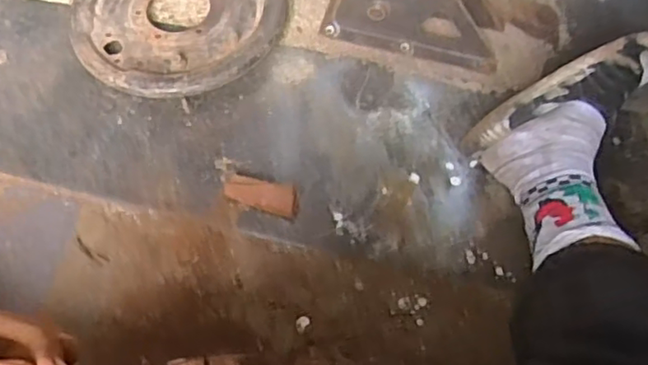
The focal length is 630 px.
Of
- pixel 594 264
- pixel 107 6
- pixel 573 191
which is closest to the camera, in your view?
pixel 594 264

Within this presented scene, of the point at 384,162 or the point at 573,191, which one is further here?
the point at 384,162

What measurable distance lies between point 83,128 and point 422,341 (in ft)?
1.59

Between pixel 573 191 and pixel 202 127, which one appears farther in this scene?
pixel 202 127

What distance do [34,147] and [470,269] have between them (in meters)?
0.55

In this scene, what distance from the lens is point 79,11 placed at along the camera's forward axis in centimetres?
82.7

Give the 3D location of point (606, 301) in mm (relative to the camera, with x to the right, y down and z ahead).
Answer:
(212, 90, 504)

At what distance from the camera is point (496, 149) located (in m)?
0.75

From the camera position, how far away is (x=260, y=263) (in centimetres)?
72.7

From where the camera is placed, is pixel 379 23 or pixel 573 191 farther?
pixel 379 23

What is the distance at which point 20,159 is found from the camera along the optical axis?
763 mm

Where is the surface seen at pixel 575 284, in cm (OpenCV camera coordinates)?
(20.8, 8.4, 55.0)

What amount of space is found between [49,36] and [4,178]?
0.22 meters

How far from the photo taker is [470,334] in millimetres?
707

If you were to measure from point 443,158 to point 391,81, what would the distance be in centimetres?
12.4

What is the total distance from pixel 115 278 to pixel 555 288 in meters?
0.46

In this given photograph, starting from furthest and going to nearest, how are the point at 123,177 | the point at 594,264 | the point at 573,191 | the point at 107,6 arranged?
1. the point at 107,6
2. the point at 123,177
3. the point at 573,191
4. the point at 594,264

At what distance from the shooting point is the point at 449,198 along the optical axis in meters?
0.76

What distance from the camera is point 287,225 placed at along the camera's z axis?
74.4cm

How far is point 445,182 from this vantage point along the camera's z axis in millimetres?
773

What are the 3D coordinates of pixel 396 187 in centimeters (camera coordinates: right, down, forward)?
(8.6, 0.5, 76.9)

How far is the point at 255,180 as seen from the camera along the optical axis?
2.504ft

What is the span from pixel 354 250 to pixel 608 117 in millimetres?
318
